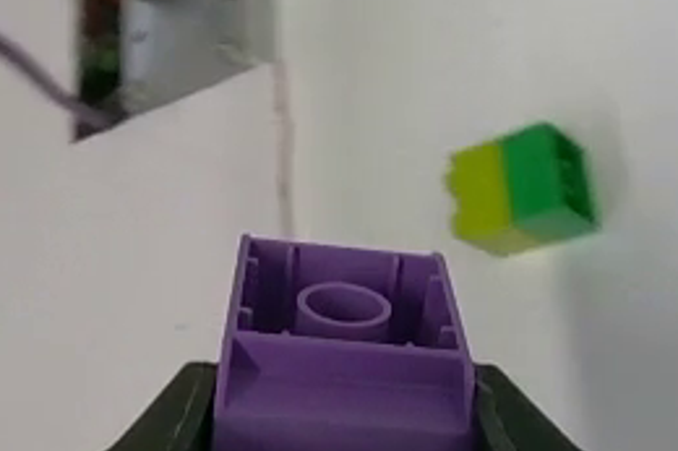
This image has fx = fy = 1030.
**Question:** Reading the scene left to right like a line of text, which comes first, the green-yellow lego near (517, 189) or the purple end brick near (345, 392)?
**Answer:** the purple end brick

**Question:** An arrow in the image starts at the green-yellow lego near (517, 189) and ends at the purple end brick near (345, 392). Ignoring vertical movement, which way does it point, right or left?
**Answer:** left

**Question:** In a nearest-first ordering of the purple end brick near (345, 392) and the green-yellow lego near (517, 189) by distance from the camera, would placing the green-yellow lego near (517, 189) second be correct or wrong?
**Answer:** correct

